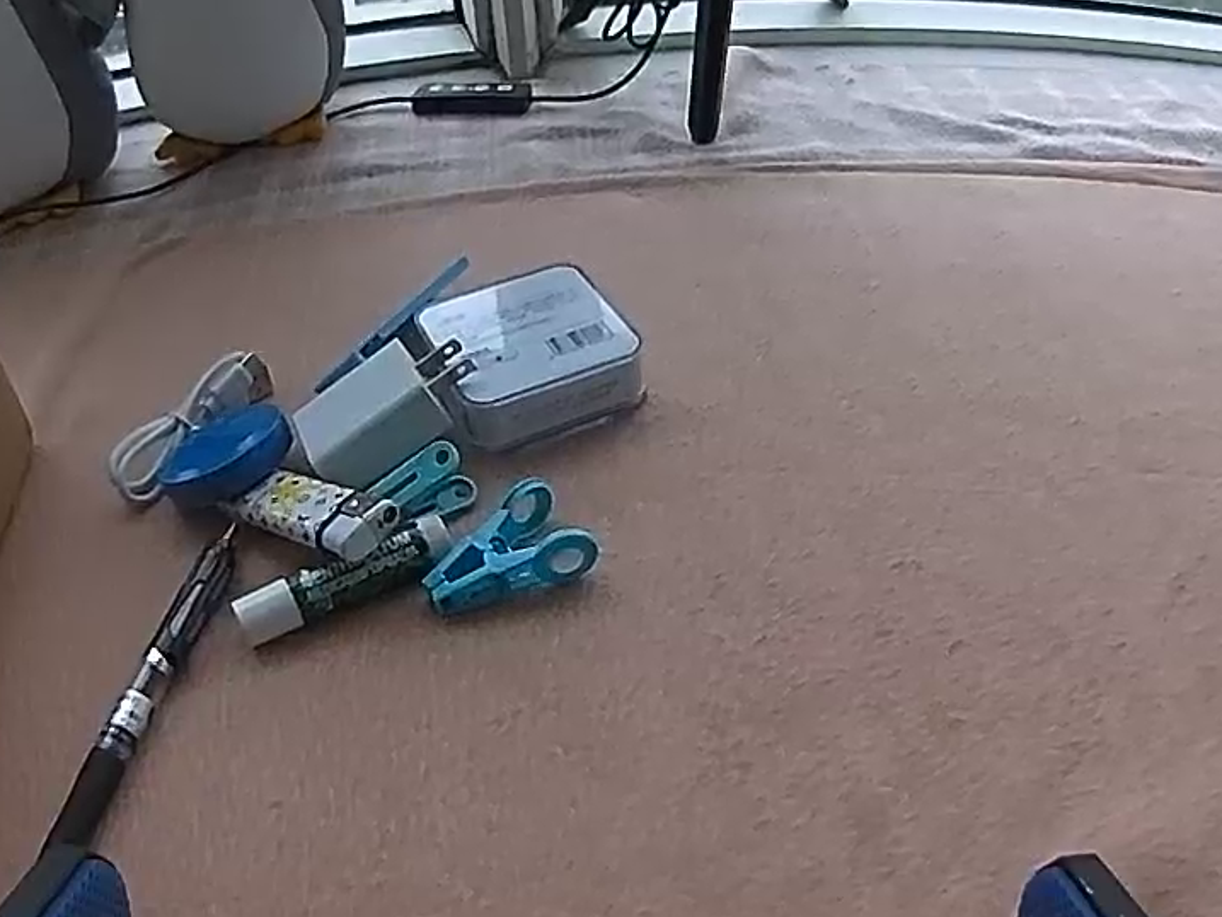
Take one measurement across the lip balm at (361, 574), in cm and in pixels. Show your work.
Actual size ~ 7.1 cm
Edges: (239, 628), (450, 535)
Apparent size = sqrt((450 - 239)**2 + (628 - 535)**2) = 231 px
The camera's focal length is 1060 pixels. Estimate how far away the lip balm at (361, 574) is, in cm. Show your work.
Depth = focal length * actual size / apparent size = 1060 * 7.1 / 231 = 32.6 cm
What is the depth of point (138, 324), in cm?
44.7
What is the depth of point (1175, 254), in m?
0.44
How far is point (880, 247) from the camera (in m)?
0.45
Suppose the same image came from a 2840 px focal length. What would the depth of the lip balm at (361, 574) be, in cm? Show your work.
Depth = focal length * actual size / apparent size = 2840 * 7.1 / 231 = 87.3 cm
